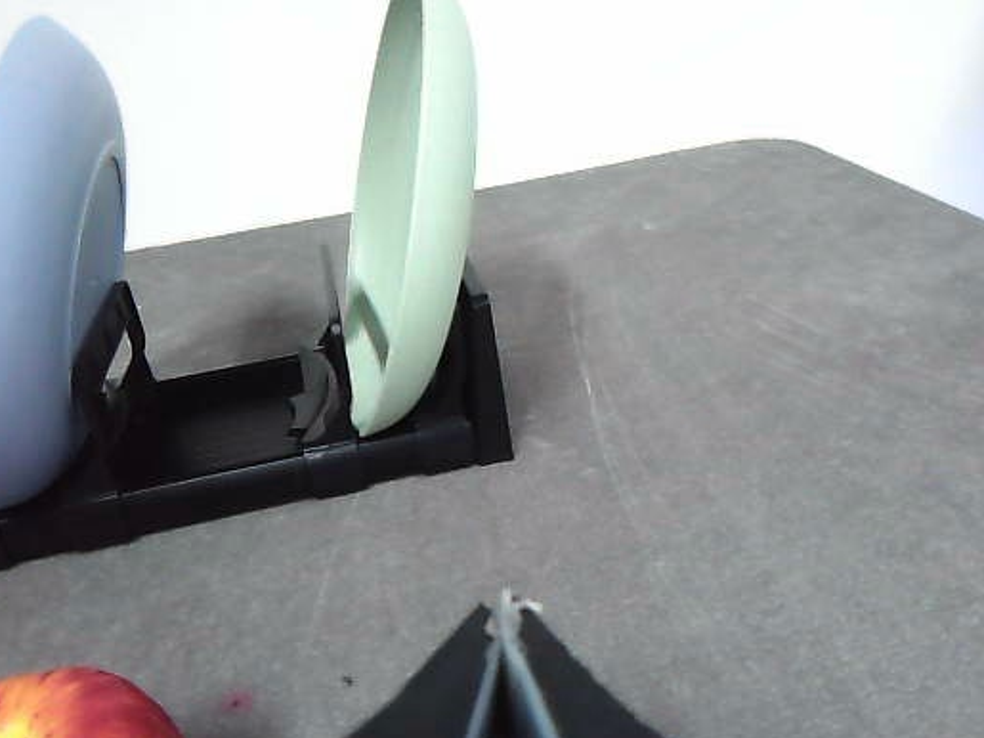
Query: If I tell the robot to shift its gripper rightward in the camera frame, will that help it reach the apple located at (62,731)?
Result: No.
Query: Compared with the right side of the image, does the left side show more or less of the plate located at (41,224)?
Result: More.
